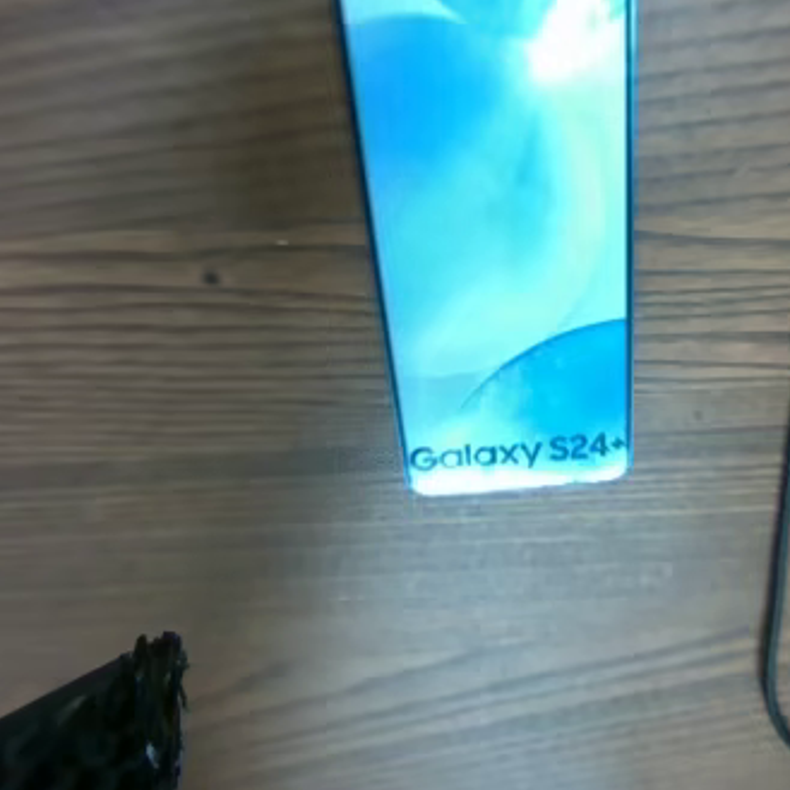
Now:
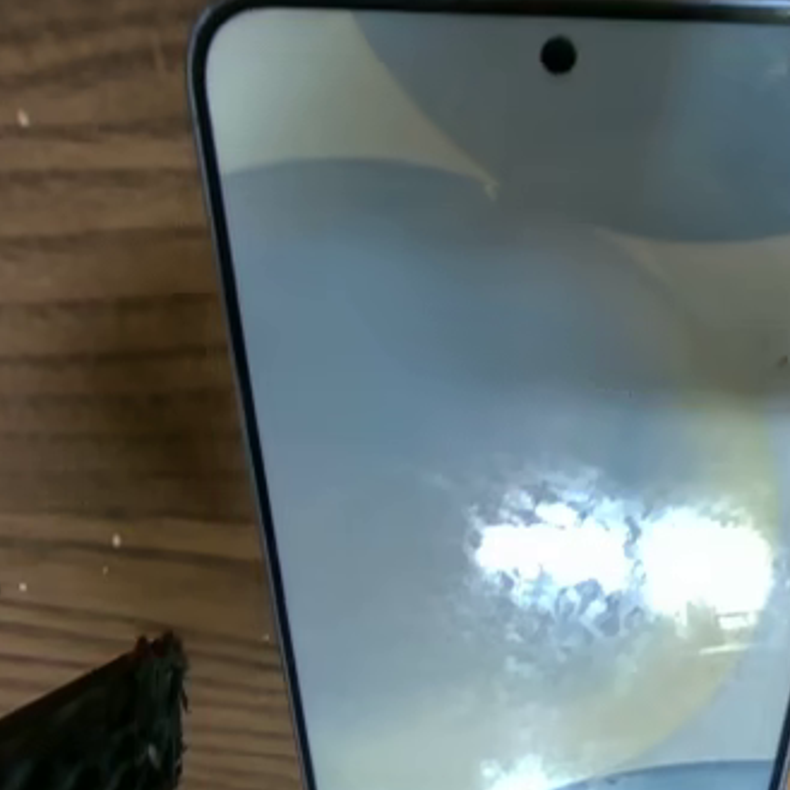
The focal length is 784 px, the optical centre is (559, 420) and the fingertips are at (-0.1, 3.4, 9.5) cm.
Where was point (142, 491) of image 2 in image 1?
[294, 210]
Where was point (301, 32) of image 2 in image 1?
out of view
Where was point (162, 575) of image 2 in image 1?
[307, 260]
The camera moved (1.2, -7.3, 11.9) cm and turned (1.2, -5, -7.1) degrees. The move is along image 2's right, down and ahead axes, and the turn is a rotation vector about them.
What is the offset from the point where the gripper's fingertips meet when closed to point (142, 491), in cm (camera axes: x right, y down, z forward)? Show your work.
Same point in image 1: (294, 210)
Lens distortion: small
With the camera's turn undone = (294, 210) rotated by (-1.2, 5, 7.1) degrees = (395, 206)
Disparity in y = 206 - 491 = -285 px
Pixels from centre = 206 - 420 = -214 px
Depth = (focal length * move down - pixels from centre * move ahead) / disparity = (784 * (-7.3) - (-214) * 11.9) / (-285) = (-5723.2 - (-2546.6)) / (-285) = -3176.6 / (-285) = 11.1 cm
Right of the camera = (x - centre x) * depth / focal length = (142 - 559) * 11.1 / 784 = -5.9 cm
Down from the camera = (y - centre y) * depth / focal length = (491 - 420) * 11.1 / 784 = 1.0 cm
From the fingertips = (right, down, depth) - fingertips = (-5.9, 1.0, 11.1) - (-0.1, 3.4, 9.5) = (-5.8, -2.4, 1.6) cm
Between the fingers? no
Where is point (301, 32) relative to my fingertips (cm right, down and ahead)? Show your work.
Same point in image 1: out of view, so can't triangulate
Estimated depth ≈ 7.6 cm
Right of the camera = (x - centre x) * depth / focal length = (301 - 559) * 7.6 / 784 = -2.5 cm
Down from the camera = (y - centre y) * depth / focal length = (32 - 420) * 7.6 / 784 = -3.8 cm
From the fingertips = (right, down, depth) - fingertips = (-2.5, -3.8, 7.6) - (-0.1, 3.4, 9.5) = (-2.4, -7.2, -1.9) cm
Between the fingers? no
